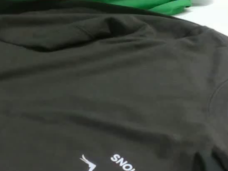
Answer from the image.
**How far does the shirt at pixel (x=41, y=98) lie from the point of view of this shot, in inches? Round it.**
18 inches.

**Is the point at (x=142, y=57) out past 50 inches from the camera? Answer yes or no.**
No.

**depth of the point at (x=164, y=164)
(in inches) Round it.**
14 inches.

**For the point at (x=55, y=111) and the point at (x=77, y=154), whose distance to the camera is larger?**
The point at (x=55, y=111).

